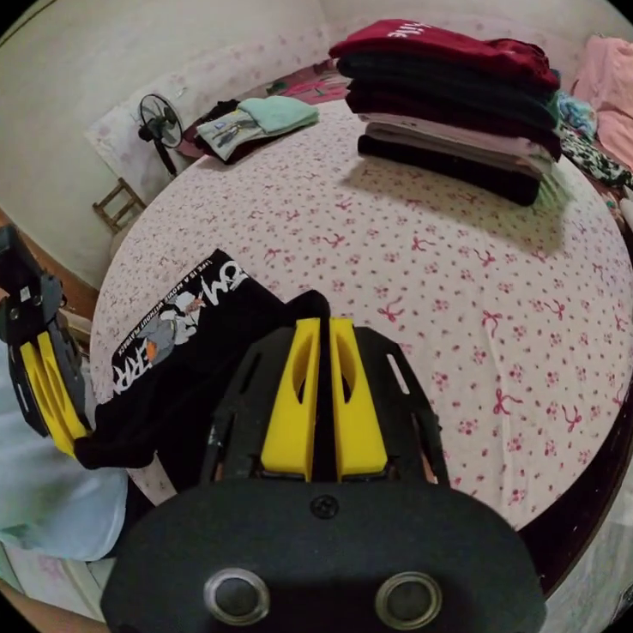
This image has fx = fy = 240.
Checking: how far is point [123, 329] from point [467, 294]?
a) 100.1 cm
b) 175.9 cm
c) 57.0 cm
c
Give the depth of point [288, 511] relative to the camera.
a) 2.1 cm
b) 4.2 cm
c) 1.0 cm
b
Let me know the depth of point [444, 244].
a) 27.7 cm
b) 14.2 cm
a
